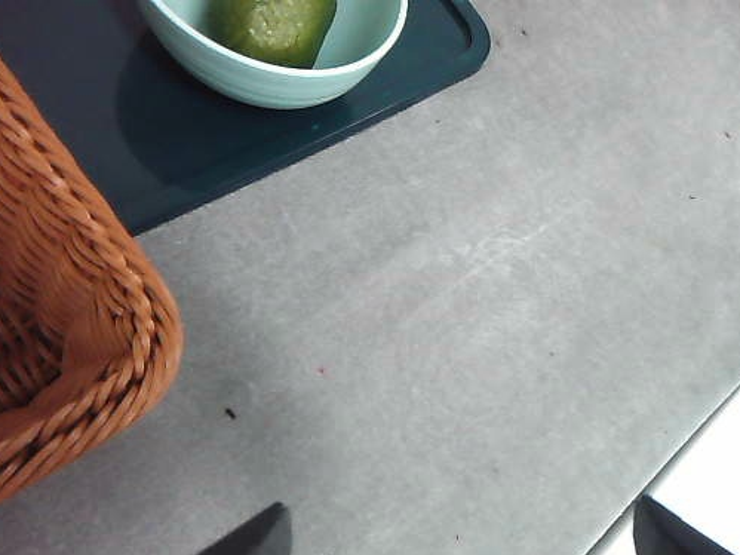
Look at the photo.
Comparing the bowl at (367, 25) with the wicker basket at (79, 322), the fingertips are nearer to the wicker basket.
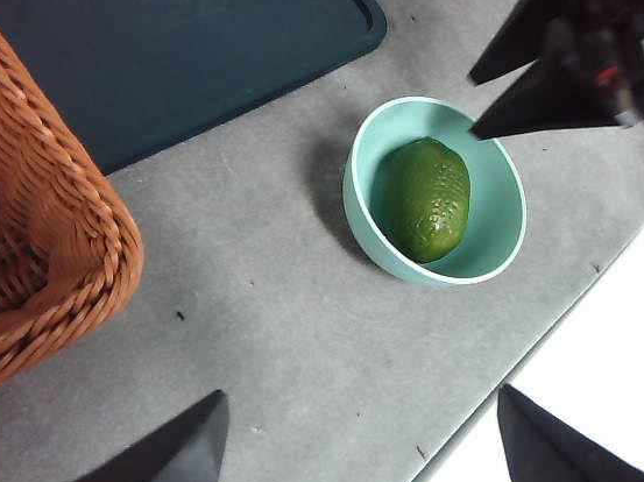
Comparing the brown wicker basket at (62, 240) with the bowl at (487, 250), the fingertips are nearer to the brown wicker basket.
